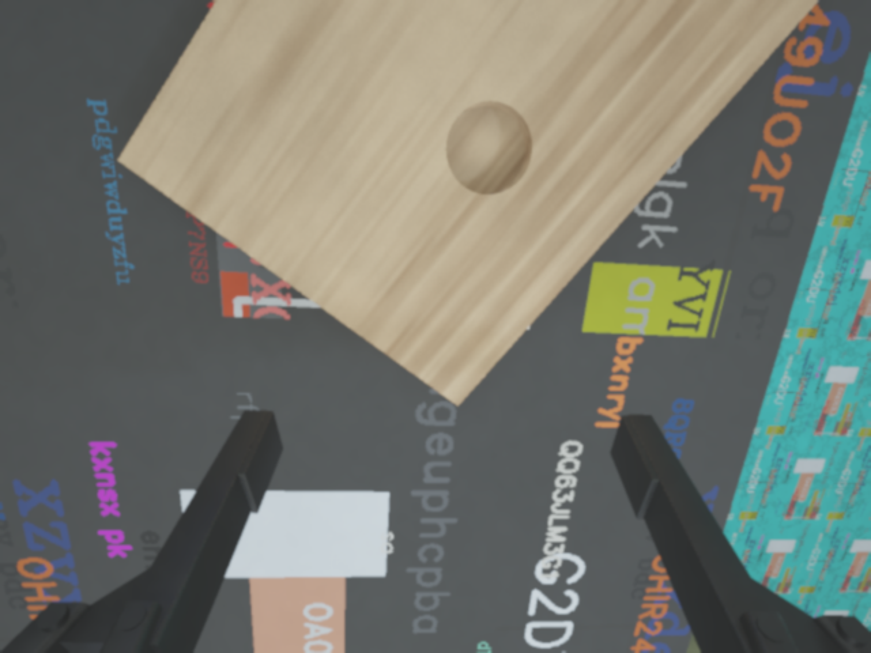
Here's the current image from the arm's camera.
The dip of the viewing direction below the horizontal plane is 73 deg.
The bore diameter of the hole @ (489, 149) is 1 inch.
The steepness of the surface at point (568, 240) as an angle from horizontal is 0 deg.
